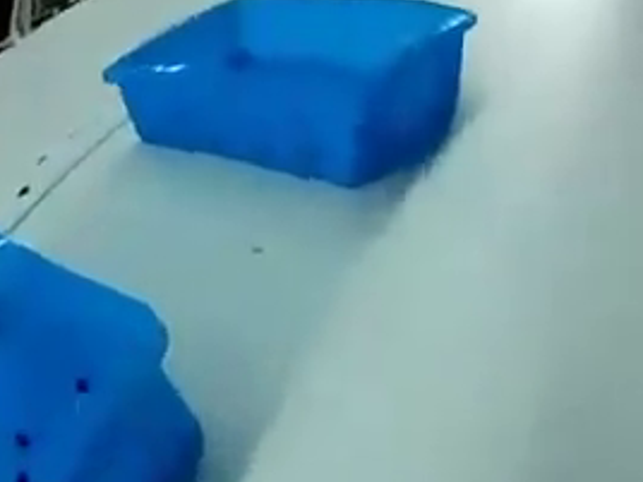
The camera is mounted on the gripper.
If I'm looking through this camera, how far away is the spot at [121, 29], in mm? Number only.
517

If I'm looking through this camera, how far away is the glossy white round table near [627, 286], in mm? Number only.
169

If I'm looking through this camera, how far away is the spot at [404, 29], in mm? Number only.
264

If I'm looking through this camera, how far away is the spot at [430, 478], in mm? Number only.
129

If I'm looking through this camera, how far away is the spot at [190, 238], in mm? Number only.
219

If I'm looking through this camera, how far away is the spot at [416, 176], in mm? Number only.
227

